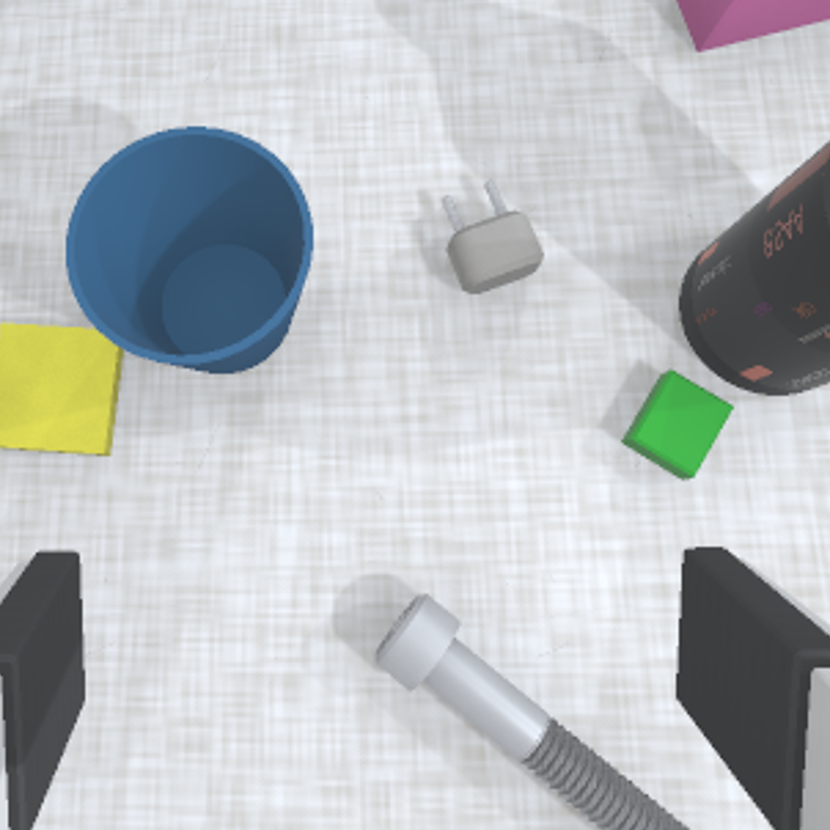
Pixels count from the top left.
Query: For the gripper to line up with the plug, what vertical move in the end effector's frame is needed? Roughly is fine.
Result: 3 centimetres up
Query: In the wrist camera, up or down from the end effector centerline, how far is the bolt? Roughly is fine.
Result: 13 centimetres down
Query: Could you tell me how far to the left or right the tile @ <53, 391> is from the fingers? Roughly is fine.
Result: 11 centimetres to the left
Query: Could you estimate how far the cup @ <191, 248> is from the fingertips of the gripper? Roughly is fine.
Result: 29 centimetres
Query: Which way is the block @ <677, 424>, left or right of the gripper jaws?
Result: right
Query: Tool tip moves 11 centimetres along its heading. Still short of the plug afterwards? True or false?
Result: true
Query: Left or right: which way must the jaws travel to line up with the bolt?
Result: right
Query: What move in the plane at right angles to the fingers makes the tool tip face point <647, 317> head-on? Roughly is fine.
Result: 13 centimetres to the right, 0 centimetres up
